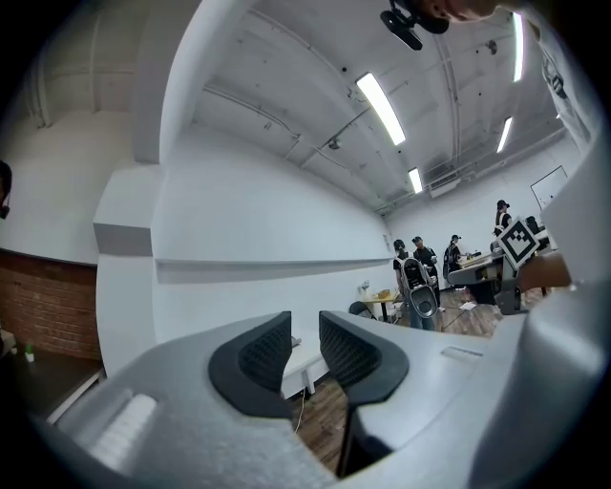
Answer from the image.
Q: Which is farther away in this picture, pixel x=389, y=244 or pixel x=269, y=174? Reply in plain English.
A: It would be pixel x=389, y=244.
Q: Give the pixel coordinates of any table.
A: x=307, y=359
